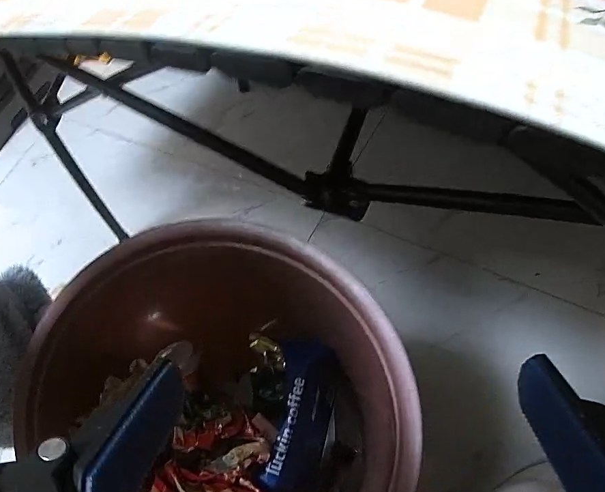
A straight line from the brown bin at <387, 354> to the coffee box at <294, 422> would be 4.2 inches long.
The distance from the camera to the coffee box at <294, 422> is 11.1 inches.
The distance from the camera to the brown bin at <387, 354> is 8.6 inches.
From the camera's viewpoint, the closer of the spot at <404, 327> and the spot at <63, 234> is the spot at <404, 327>.
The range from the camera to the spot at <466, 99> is 3.7 inches.
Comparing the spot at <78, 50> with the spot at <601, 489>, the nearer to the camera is the spot at <601, 489>.
